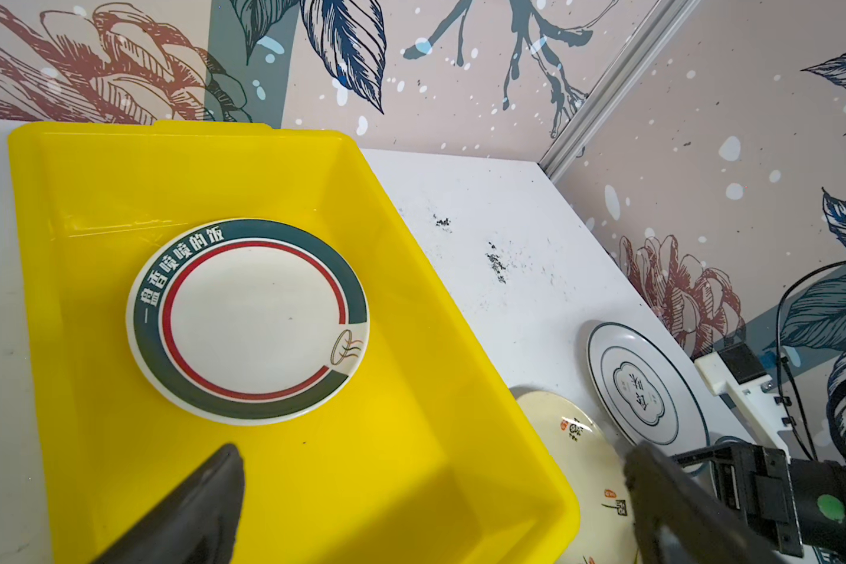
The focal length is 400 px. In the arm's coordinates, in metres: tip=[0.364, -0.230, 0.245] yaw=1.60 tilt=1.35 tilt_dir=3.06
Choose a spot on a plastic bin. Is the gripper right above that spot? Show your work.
Plastic bin: pixel (115, 176)
Spot straight below the gripper: below the picture
Offset right in the picture ≈ -0.181 m
Offset up in the picture ≈ 0.215 m
Picture right, in the arm's axes = (cos(yaw), sin(yaw)) = (cos(1.60), sin(1.60)) = (-0.029, 1.000)
Picture up, in the arm's axes = (-sin(yaw), cos(yaw)) = (-1.000, -0.029)
Move = offset right × picture right + offset up × picture up = -0.181 × (-0.029, 1.000) + 0.215 × (-1.000, -0.029) = (-0.210, -0.187) m
New position = tip + move = (0.364, -0.230) + (-0.210, -0.187) = (0.154, -0.417) m
Length of the move = √((-0.210)² + (-0.187)²) = 0.281 m
Lined up (within 0.02 m)? 0.281 ≥ 0.02, so no
